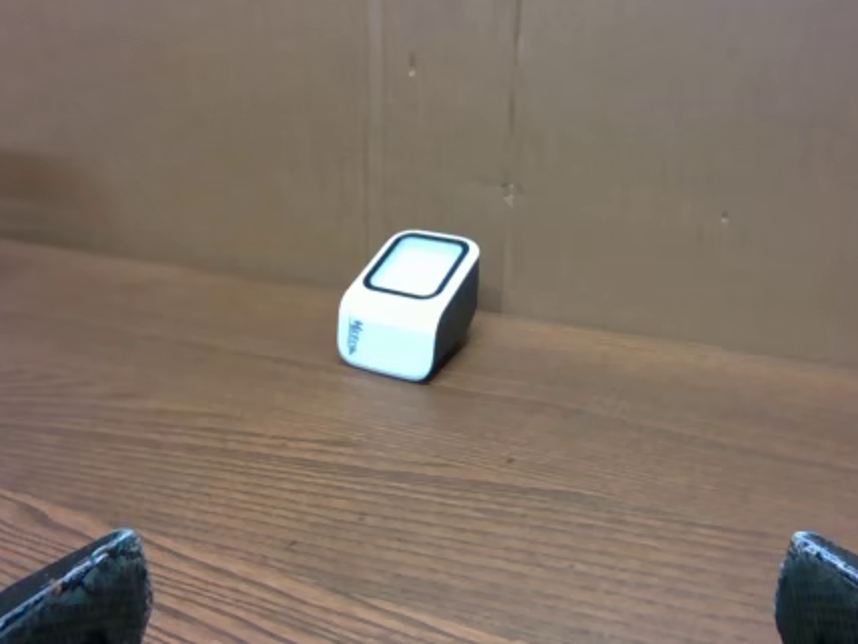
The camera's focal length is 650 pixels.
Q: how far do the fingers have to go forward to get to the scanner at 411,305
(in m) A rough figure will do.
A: 0.41 m
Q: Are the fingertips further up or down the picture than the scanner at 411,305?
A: down
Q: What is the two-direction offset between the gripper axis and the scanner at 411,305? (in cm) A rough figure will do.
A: left by 4 cm / down by 13 cm
